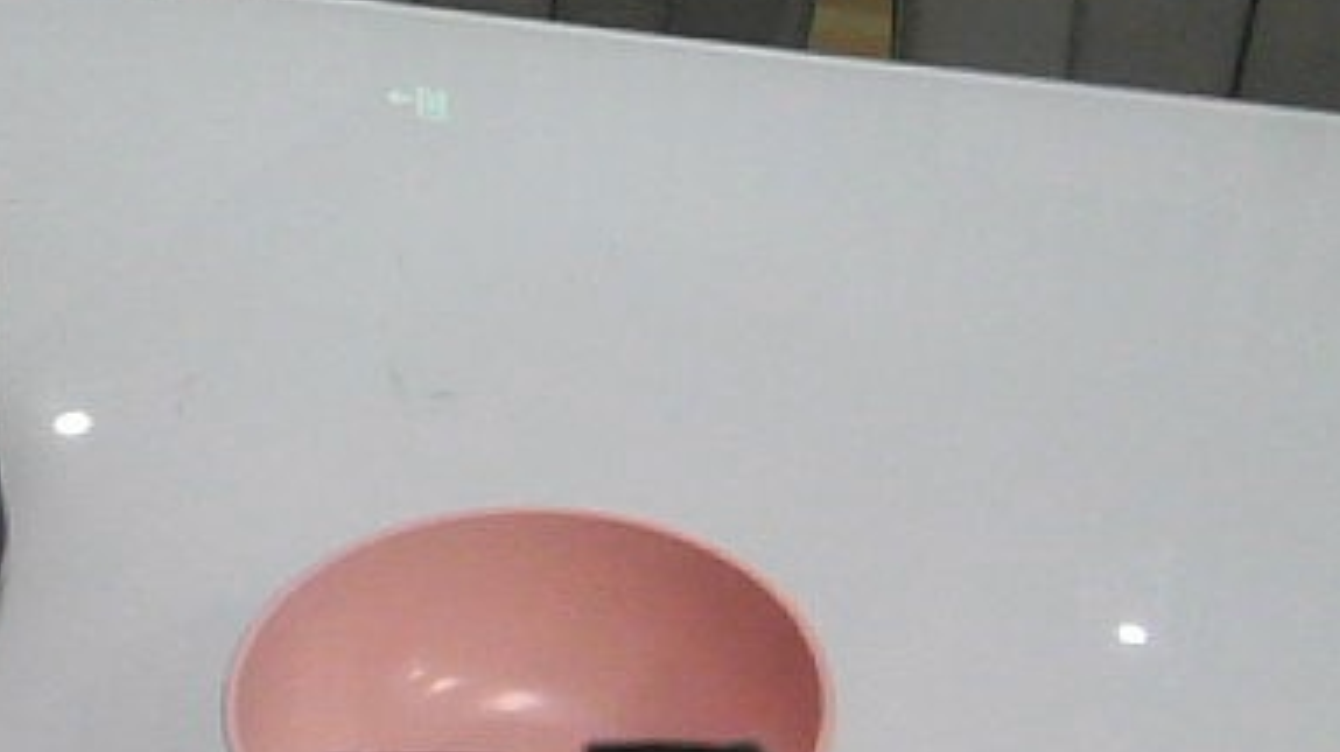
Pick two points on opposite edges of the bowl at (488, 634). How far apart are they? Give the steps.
True size ≈ 13.2 cm
Edge pixels: (229, 689), (827, 689)
Size in the image = 827 − 229 = 598 px
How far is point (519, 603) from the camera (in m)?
0.439
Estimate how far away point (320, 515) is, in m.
0.539
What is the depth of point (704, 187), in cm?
75.7
